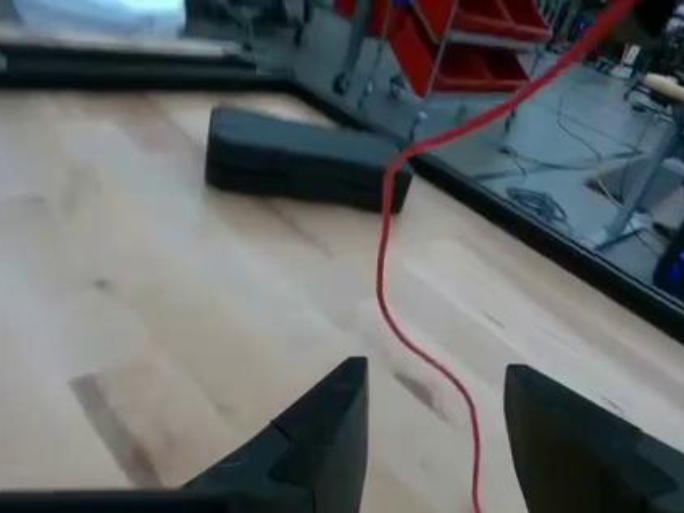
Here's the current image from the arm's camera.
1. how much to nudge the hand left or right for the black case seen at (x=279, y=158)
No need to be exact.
4 inches to the left
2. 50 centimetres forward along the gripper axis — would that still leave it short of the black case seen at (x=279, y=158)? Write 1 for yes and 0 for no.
0
